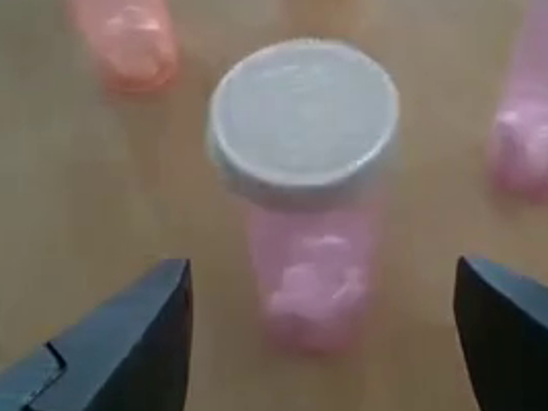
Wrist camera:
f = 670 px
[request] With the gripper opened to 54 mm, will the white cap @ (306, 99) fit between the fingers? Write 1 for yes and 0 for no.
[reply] 1
